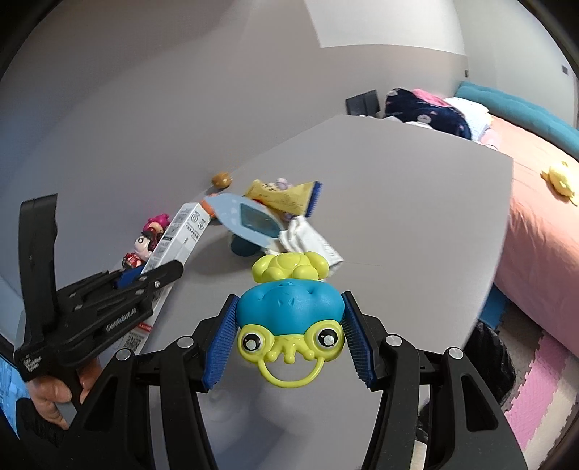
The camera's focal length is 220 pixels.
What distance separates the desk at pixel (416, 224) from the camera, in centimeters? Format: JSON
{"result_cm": 23.0}
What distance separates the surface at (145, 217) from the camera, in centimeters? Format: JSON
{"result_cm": 39.0}
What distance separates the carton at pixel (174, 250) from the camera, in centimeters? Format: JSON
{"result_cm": 19.4}
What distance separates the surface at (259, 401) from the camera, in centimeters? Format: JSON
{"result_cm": 15.3}
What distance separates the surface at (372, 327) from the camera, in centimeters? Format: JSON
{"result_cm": 8.6}
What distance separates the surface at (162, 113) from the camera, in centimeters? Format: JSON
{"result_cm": 31.4}
